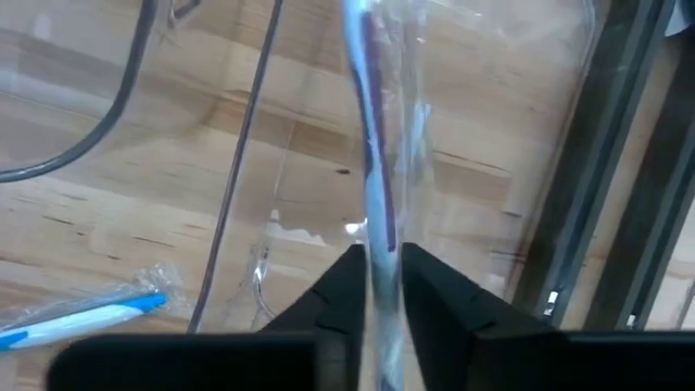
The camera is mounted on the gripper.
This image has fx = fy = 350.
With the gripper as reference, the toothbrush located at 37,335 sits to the left.
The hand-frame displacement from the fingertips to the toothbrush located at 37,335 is 0.163 m to the left, 0.066 m down and 0.037 m forward.
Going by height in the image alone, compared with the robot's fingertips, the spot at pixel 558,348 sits lower.
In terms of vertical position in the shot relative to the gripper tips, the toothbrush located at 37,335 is further down.
